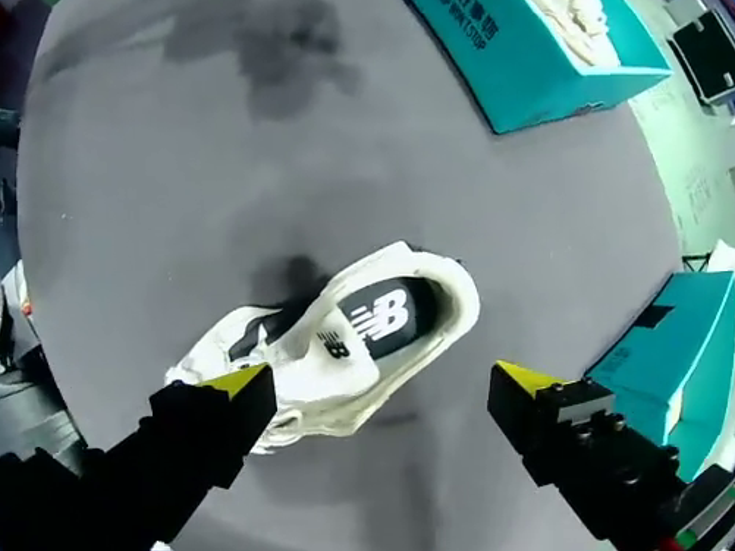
camera proximity the spot at pixel (273, 28) vs the spot at pixel (530, 79): the spot at pixel (530, 79)
the spot at pixel (408, 299)/the spot at pixel (300, 510) closer to camera: the spot at pixel (408, 299)
the spot at pixel (286, 37) observed depth: 10.5 in
the spot at pixel (368, 368) z-depth: 7.9 in
